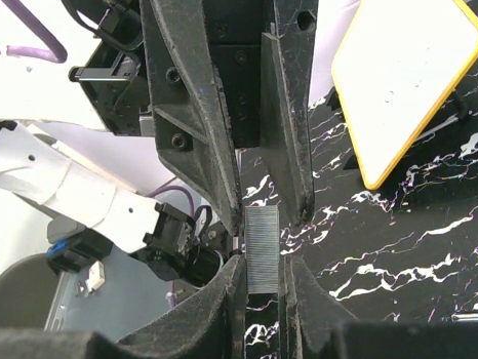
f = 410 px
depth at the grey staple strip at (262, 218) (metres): 0.15
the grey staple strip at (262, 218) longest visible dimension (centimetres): 3
